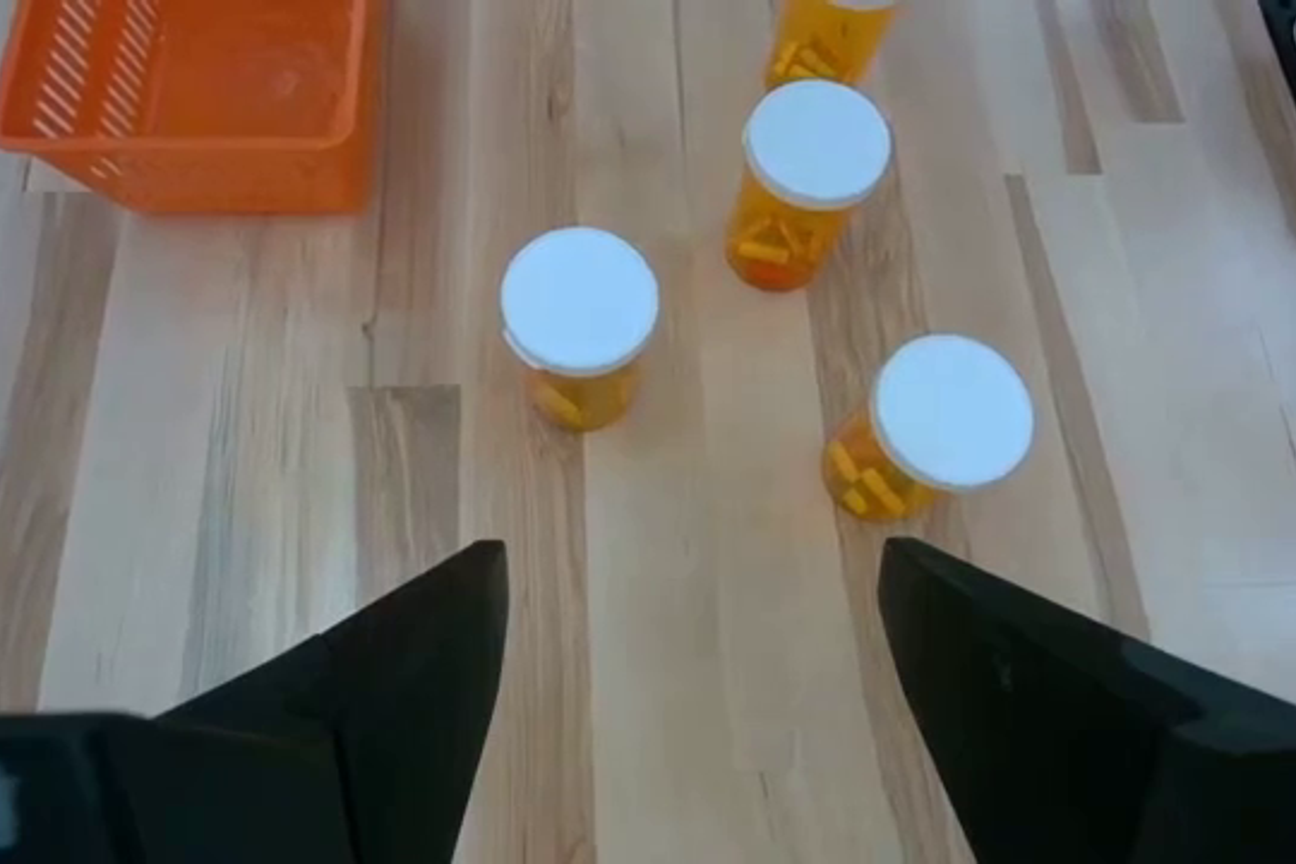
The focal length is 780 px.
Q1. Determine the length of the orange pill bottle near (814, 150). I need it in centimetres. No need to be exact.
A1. Roughly 7 centimetres

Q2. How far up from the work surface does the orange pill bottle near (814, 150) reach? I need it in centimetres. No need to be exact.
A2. Roughly 7 centimetres

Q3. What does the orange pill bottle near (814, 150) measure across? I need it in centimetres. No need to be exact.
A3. Roughly 4 centimetres

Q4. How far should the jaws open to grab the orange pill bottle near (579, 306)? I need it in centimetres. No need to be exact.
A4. Roughly 4 centimetres

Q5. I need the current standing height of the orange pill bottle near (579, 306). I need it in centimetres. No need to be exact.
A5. Roughly 7 centimetres

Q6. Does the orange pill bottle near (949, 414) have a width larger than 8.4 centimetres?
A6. No

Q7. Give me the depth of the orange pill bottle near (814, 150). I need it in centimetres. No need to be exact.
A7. Roughly 24 centimetres

